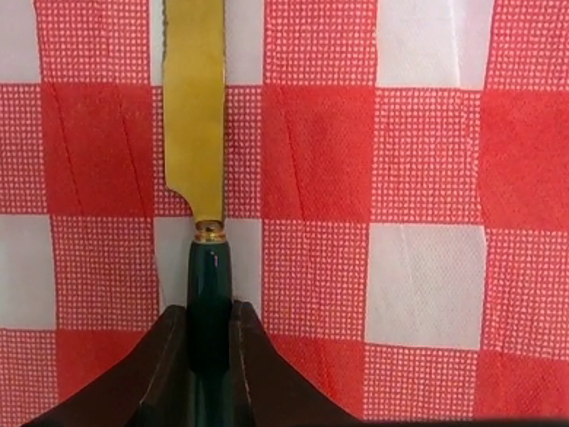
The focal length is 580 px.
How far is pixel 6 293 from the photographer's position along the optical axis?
0.146m

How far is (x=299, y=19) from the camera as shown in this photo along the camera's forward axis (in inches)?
5.43

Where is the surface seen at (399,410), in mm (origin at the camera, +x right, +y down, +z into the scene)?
(30, 52, 151)

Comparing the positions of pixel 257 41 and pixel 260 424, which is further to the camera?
pixel 257 41

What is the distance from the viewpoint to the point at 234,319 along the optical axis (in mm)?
129

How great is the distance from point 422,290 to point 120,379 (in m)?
0.084

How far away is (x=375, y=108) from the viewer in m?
0.143

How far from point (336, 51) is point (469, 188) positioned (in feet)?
0.152

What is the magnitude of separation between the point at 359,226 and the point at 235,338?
0.159 ft

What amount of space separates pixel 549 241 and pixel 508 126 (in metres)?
0.030

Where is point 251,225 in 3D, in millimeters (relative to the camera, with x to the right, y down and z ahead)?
(-8, 3, 146)

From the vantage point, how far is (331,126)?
14.3cm

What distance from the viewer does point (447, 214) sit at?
14.6 centimetres

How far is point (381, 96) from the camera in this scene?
5.61 inches

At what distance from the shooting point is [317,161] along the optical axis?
144 mm

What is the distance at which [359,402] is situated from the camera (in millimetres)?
152

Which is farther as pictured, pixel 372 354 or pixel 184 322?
pixel 372 354

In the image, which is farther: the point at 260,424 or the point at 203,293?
the point at 203,293

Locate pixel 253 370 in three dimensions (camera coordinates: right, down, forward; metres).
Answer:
(-0.005, 0.026, 0.095)

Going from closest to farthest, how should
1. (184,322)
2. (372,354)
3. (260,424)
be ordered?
(260,424) → (184,322) → (372,354)

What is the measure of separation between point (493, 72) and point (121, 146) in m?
0.091

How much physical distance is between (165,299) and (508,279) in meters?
0.086

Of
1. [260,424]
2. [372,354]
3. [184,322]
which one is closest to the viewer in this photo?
[260,424]
